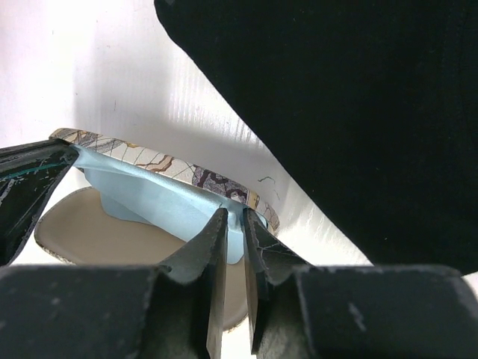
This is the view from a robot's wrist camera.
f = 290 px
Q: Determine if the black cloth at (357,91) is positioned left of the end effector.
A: no
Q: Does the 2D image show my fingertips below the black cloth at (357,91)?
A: yes
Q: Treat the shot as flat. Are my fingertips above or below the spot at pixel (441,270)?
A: above
